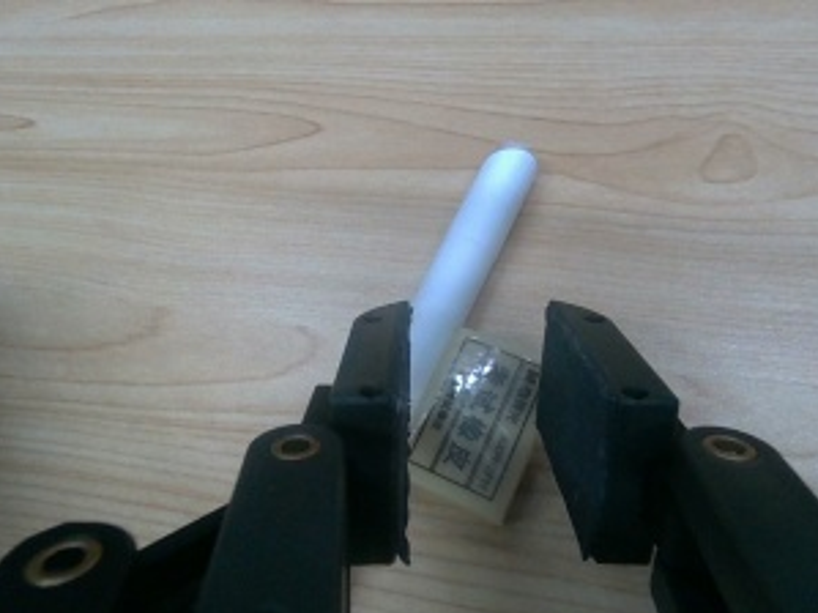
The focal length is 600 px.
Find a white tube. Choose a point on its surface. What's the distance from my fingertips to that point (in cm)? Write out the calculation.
Where the fingertips would meet: pixel (464, 362), depth ≈ 11.2 cm
White tube: pixel (480, 225), depth ≈ 13.3 cm
Forward = object depth - fingertip depth = 13.3 - 11.2 = 2.1 cm
Right of the fingertips ≈ 0.5 cm
Down from the fingertips ≈ -2.9 cm
Distance = √(forward² + right² + down²) = √(2.1² + 0.5² + (-2.9)²) = 3.6 cm
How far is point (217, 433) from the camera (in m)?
0.133
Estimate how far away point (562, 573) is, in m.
0.110
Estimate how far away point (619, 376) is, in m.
0.076
